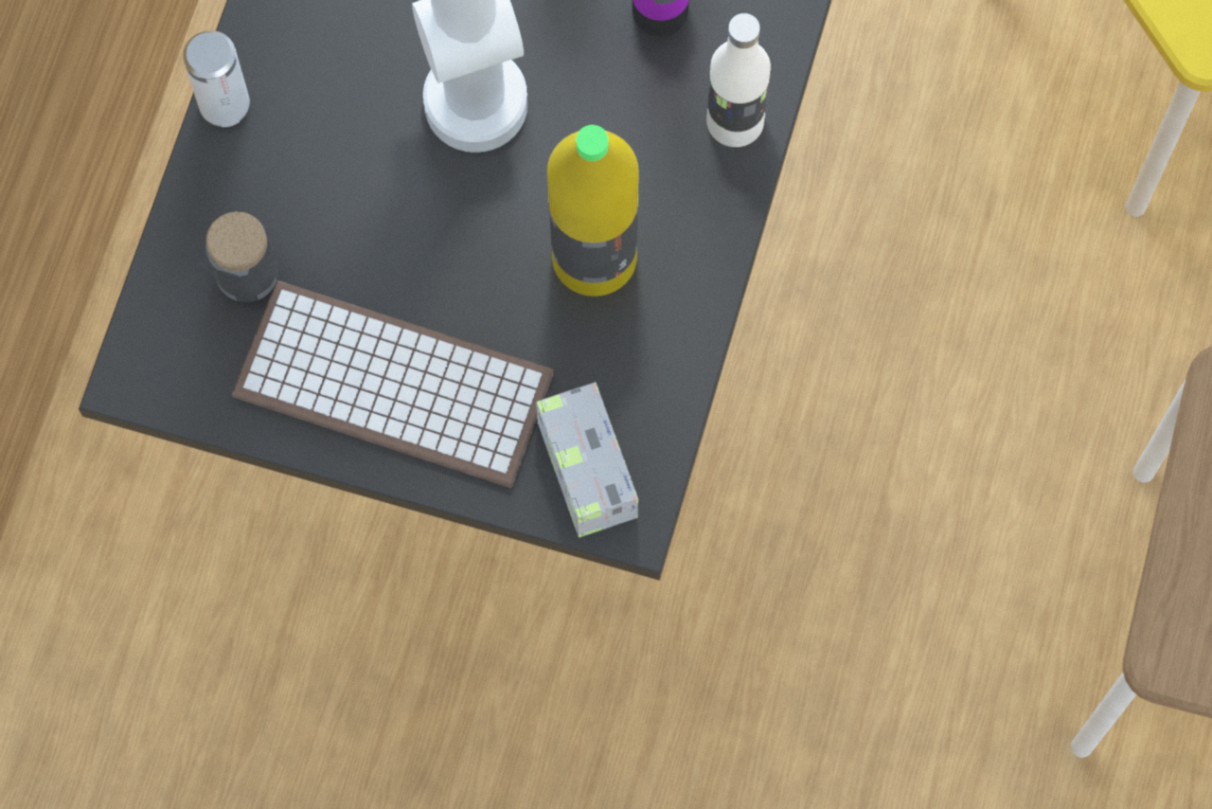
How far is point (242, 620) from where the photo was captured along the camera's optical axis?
3.926 metres

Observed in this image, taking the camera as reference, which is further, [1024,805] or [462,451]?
[1024,805]

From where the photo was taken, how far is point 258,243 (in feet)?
9.886

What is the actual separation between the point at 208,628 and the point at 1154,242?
53.89 inches

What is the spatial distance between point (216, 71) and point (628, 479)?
1.924 feet

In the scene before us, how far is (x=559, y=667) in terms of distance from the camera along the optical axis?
390.6 centimetres

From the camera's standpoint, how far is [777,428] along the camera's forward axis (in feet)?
13.132

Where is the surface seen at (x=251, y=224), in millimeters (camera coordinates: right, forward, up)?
(-355, 3019, 180)

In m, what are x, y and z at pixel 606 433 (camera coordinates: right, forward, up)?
(0.000, 2.985, -0.029)

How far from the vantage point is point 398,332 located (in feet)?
10.090

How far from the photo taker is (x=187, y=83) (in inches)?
163.60

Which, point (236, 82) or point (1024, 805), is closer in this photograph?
point (236, 82)

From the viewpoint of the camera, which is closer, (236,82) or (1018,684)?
(236,82)

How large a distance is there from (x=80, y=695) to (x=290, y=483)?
0.388m

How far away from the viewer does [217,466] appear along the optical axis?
3.989m

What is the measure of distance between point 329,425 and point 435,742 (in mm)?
925

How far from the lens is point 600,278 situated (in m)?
3.054
